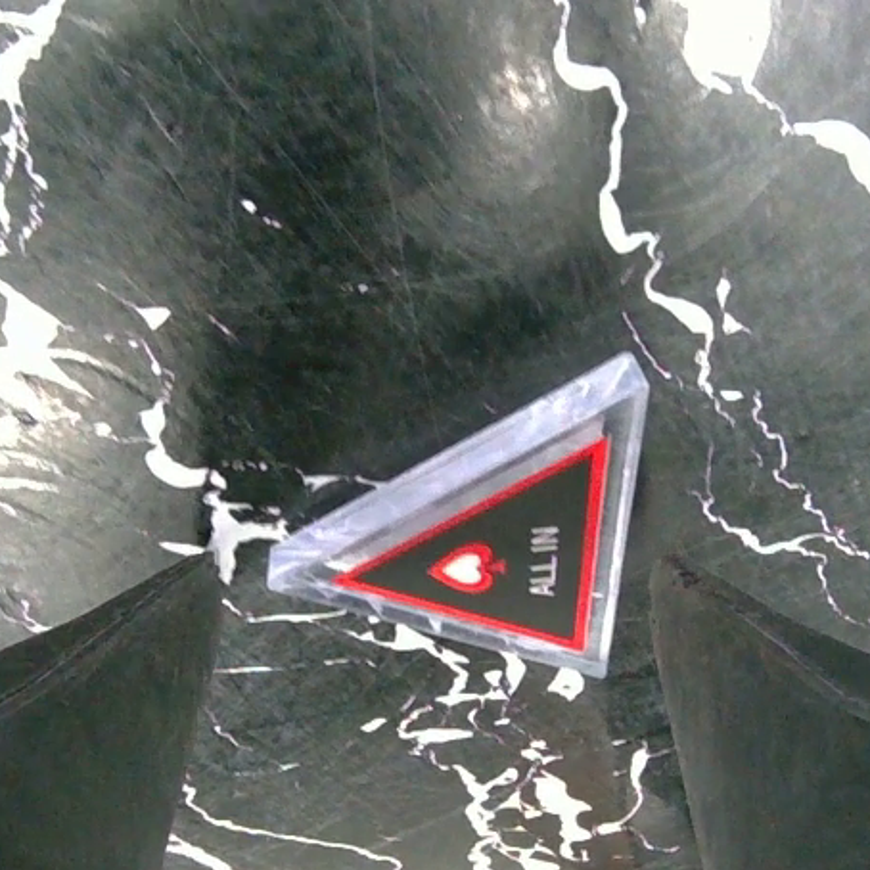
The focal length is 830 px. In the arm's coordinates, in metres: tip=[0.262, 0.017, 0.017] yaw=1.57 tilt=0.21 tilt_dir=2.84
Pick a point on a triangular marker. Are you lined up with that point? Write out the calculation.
Triangular marker: at (474, 550)
Going straight down, the gripper lands at: (399, 557)
Gap right in the picture ≈ 0.014 m
Gap up in the picture ≈ 0.001 m
Picture right, in the arm's axes = (cos(yaw), sin(yaw)) = (cos(1.57), sin(1.57)) = (0.001, 1.000)
Picture up, in the arm's axes = (-sin(yaw), cos(yaw)) = (-1.000, 0.001)
Move = gap right × picture right + gap up × picture up = 0.014 × (0.001, 1.000) + 0.001 × (-1.000, 0.001) = (-0.001, 0.014) m
Target = tip + move = (0.262, 0.017) + (-0.001, 0.014) = (0.261, 0.031) m
Distance to move = √((-0.001)² + 0.014²) = 0.014 m
Lined up (within 0.02 m)? 0.014 < 0.02, so yes
